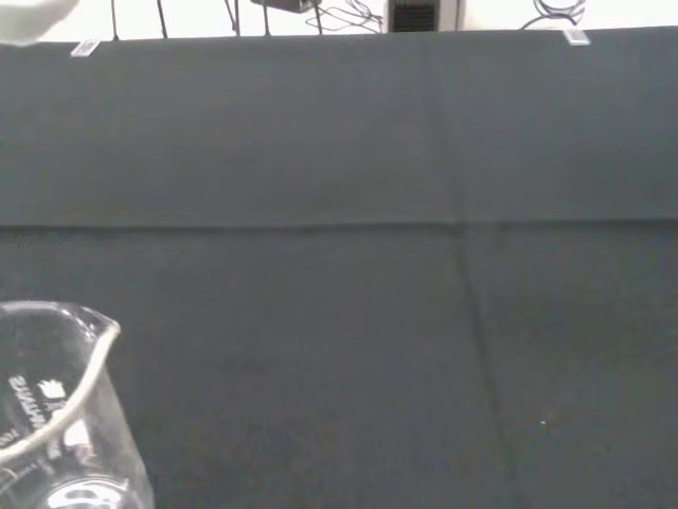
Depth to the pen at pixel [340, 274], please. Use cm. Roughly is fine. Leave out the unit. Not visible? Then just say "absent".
absent
Is it the case that the black cloth at pixel [371, 298] lies farther from the camera than the spot at [102, 435]? Not visible? Then just say "absent".
Yep.
Is the spot at [587, 487] nearer than 45 cm to the camera or not?
Yep.
What distance is there between the spot at [577, 240] and the spot at [140, 311]? Use cm. Roughly is fine. Leave out the unit.
26
